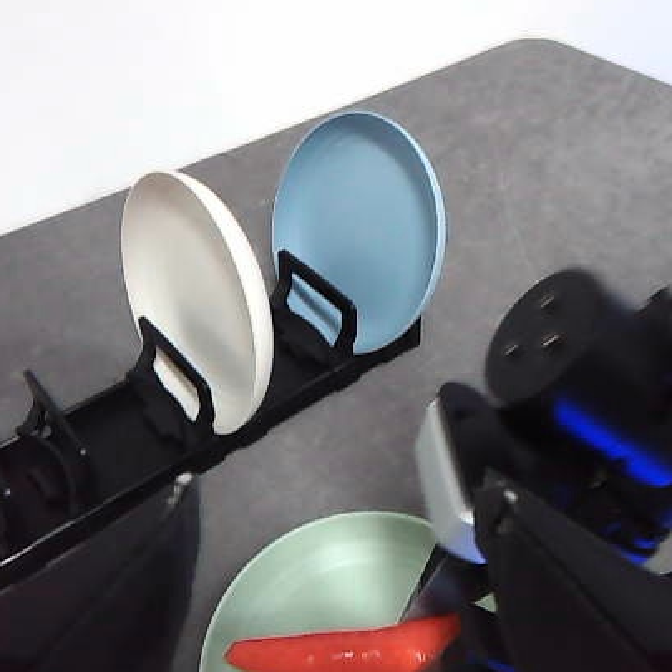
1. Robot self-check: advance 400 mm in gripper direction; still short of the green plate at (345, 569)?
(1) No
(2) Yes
1
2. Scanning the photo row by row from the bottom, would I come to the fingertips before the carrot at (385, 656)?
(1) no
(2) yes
1
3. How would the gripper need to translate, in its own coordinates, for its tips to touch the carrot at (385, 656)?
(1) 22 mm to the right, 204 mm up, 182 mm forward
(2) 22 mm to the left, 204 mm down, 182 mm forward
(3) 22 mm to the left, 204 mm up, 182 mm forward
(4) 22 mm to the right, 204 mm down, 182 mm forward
4
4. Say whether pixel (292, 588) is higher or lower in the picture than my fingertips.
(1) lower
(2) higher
1
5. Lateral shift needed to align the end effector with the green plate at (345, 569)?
4 mm to the right.
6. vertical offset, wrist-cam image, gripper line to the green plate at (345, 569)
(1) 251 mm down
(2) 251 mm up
1
